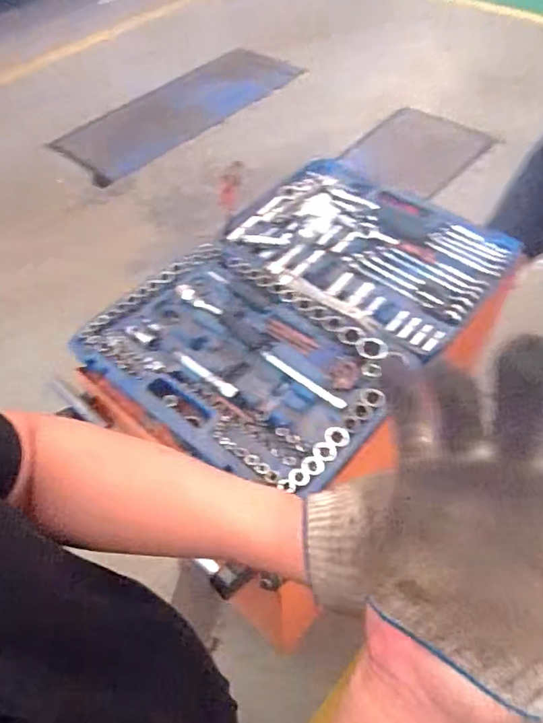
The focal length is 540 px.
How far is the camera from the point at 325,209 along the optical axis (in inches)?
41.97

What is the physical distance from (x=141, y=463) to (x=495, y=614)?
28.1 centimetres

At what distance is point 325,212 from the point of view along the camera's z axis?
106.4 cm

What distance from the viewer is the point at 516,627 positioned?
0.841ft

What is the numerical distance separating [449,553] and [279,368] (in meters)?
0.573

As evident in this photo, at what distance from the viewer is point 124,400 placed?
832mm

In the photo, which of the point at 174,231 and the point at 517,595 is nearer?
the point at 517,595

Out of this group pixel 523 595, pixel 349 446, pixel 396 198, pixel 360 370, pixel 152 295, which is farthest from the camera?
pixel 396 198

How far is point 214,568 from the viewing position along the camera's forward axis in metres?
0.702

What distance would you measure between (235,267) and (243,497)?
619 millimetres

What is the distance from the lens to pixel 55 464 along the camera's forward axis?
422 millimetres

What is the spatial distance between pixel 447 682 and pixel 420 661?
15mm

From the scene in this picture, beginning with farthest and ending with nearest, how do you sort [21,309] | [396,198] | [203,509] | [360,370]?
1. [21,309]
2. [396,198]
3. [360,370]
4. [203,509]

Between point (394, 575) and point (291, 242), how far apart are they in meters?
0.813

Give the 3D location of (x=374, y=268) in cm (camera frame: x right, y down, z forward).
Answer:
(18.9, -17.0, 98.4)

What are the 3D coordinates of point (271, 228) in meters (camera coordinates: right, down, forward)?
(-0.001, -0.262, 1.057)

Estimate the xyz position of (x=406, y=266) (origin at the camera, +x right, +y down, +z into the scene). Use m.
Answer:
(0.246, -0.172, 0.978)

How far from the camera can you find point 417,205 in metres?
1.078

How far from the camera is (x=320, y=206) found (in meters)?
1.067

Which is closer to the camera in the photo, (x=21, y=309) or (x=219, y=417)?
(x=219, y=417)

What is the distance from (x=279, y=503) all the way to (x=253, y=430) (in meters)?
0.352

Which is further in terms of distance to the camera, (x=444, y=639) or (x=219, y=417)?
(x=219, y=417)

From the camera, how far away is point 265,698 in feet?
4.704
